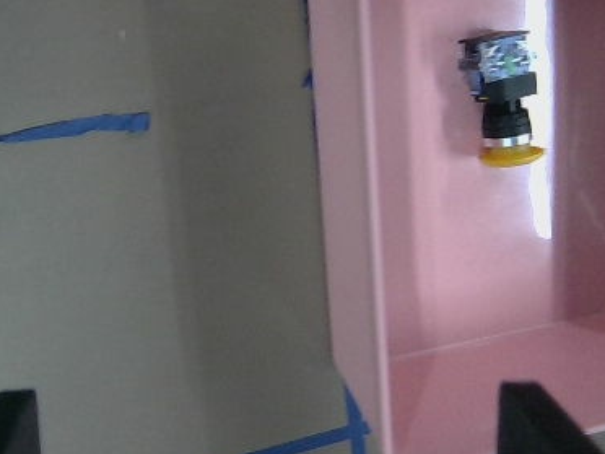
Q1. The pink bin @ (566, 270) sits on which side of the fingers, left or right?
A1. right

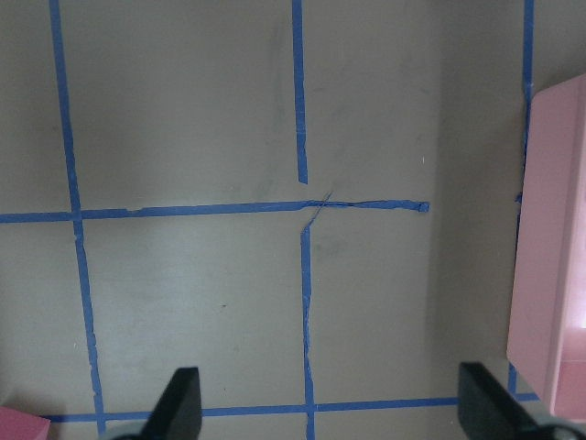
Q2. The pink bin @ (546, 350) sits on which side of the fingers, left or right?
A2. right

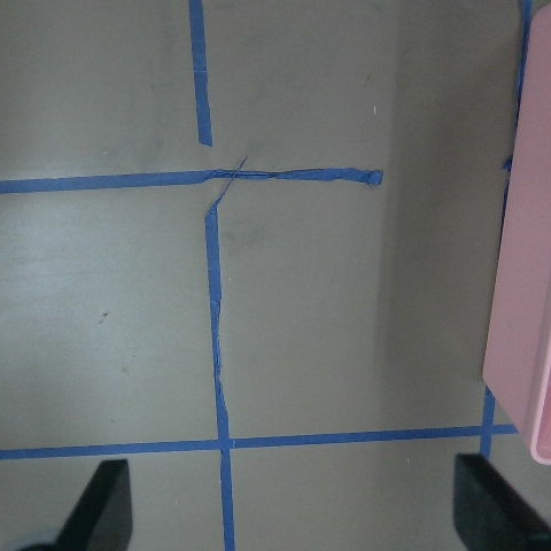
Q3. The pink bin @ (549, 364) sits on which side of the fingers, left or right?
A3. right

